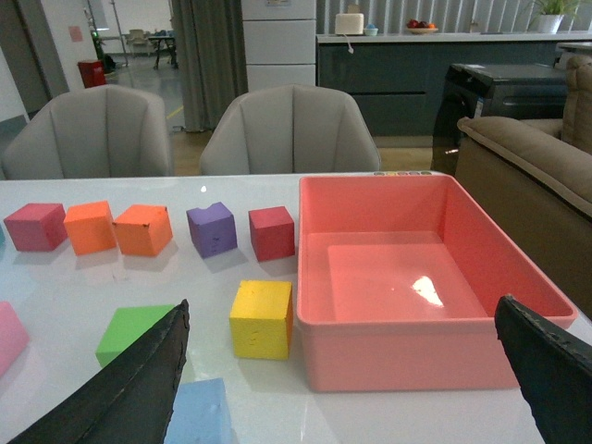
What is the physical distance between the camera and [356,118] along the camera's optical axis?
1.04 metres

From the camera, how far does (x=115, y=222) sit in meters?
0.57

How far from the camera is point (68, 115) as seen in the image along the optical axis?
101.5 cm

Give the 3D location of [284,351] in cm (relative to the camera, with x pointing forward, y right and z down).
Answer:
(40.1, -1.3, 13.7)

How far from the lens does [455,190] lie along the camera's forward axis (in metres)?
0.58

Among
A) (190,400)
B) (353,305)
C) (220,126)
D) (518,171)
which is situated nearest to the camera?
(190,400)

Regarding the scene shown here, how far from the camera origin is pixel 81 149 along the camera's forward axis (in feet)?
3.40

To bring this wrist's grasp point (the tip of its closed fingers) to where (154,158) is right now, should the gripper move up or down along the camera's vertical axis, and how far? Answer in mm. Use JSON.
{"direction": "up", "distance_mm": 204}

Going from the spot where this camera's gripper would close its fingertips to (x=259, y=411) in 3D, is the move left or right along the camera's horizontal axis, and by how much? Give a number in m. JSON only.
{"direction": "left", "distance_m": 0.044}

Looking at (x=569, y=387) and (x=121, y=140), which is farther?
(x=121, y=140)

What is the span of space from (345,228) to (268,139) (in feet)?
1.72

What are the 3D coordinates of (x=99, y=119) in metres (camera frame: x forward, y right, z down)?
(1.020, -0.550, -0.298)

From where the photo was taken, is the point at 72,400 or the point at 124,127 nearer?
the point at 72,400

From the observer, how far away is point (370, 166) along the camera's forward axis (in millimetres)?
1009

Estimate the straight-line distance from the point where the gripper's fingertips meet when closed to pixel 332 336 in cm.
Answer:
24.6

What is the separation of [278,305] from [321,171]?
75.4 cm

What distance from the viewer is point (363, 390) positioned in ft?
1.23

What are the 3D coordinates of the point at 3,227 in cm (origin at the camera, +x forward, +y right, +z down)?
(68.6, -55.1, 0.1)

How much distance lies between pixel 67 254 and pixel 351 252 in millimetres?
467

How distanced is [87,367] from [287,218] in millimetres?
320

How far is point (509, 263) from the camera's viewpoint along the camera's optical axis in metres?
0.42

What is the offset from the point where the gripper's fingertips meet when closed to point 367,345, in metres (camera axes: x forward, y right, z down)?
(0.238, 0.058, 0.087)

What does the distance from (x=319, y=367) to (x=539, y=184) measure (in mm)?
1341

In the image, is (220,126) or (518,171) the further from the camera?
(518,171)

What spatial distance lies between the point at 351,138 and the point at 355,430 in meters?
0.83

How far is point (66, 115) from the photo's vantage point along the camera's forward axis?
1.01 meters

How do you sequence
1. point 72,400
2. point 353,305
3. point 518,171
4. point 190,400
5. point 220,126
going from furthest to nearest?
1. point 518,171
2. point 220,126
3. point 353,305
4. point 190,400
5. point 72,400
